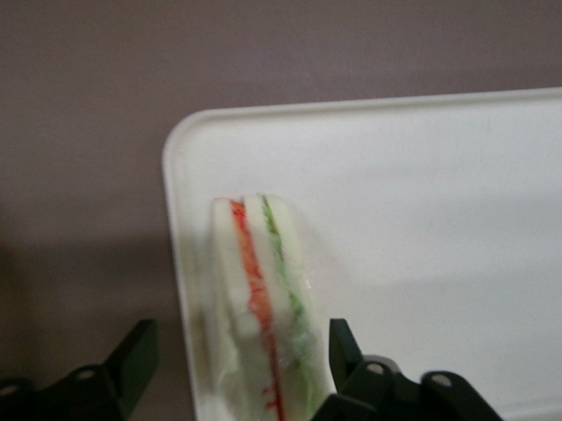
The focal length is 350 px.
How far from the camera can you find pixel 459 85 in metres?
0.254

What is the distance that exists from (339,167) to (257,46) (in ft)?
0.331

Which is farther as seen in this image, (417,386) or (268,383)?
(268,383)

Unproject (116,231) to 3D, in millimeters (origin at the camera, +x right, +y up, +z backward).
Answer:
(-114, -15, -244)

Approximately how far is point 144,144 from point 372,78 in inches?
6.53

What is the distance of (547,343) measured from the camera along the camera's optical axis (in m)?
0.282

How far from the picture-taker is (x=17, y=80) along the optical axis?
22.8 centimetres

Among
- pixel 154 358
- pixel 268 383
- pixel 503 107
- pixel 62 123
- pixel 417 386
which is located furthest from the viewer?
pixel 503 107

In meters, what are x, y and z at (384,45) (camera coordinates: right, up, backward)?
(0.073, 0.117, -0.246)

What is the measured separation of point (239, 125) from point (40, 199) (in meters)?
0.143

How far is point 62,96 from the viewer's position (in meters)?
0.231

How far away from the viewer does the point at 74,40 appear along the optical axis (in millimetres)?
228

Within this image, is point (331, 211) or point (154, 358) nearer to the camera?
point (154, 358)

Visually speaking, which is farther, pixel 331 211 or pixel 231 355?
pixel 331 211

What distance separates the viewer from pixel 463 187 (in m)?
0.261

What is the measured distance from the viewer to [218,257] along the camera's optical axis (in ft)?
0.710

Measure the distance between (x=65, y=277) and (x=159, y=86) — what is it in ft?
0.484

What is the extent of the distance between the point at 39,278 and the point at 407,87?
0.960 ft

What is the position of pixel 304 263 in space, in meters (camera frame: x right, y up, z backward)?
(0.017, -0.039, -0.255)

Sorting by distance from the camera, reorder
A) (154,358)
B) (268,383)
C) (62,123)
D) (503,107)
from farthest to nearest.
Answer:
(503,107) → (62,123) → (268,383) → (154,358)

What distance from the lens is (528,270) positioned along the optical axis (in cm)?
27.3

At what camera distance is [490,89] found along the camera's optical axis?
25.7 centimetres

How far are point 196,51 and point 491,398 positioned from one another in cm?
35.3
